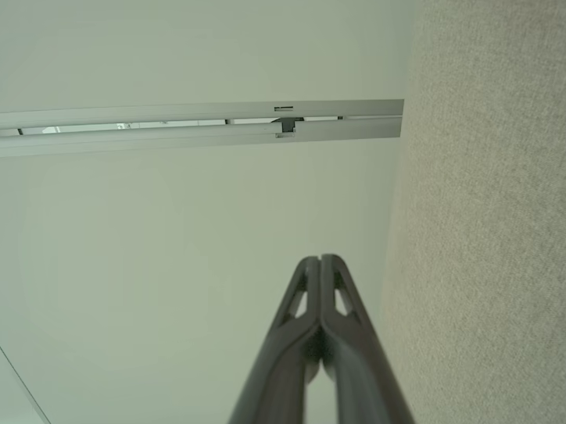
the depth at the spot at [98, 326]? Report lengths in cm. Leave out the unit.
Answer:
97.8
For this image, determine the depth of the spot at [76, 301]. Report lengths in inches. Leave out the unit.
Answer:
36.9
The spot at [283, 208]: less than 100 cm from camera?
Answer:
Yes
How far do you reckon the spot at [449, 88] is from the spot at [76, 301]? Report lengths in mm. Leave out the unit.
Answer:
955
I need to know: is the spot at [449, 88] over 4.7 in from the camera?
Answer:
Yes
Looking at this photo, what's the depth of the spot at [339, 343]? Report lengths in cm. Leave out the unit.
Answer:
7.3
